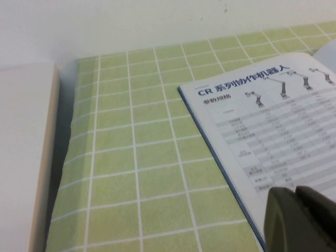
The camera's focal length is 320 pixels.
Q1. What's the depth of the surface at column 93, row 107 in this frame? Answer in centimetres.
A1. Around 46.3 cm.

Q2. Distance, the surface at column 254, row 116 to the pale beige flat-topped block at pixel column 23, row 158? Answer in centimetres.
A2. I get 29.6 cm.

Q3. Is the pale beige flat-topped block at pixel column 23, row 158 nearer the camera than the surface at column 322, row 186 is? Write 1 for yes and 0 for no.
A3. 0

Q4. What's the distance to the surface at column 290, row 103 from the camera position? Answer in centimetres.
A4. 42.3 cm or so.

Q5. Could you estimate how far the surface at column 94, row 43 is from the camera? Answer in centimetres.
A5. Maybe 58.7 cm.

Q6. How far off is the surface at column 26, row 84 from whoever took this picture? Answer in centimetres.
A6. Roughly 54.2 cm.

